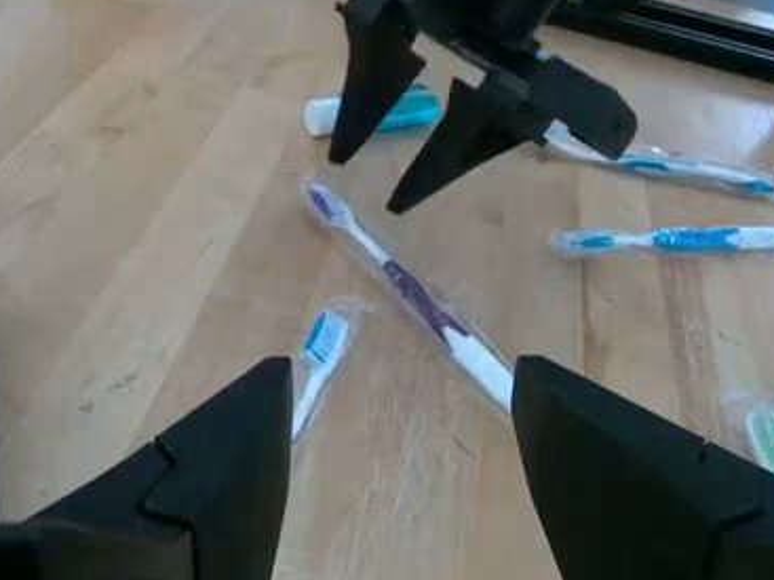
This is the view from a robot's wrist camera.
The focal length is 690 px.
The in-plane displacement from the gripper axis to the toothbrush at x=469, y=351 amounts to 53 millimetres right and 98 millimetres down.
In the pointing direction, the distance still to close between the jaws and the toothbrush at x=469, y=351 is 198 millimetres.
